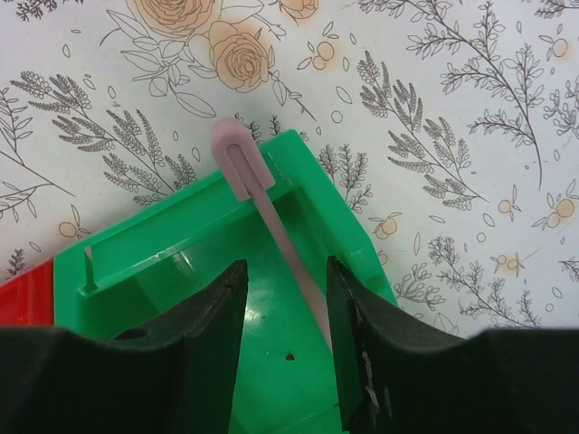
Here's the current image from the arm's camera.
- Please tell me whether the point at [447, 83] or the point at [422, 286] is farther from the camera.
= point at [422, 286]
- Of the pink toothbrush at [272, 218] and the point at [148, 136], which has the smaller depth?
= pink toothbrush at [272, 218]
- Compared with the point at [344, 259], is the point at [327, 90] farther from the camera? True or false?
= True.
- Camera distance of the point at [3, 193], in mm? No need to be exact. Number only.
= 172
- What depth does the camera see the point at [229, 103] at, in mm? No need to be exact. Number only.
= 175
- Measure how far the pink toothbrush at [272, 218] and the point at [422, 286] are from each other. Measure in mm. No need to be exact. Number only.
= 123
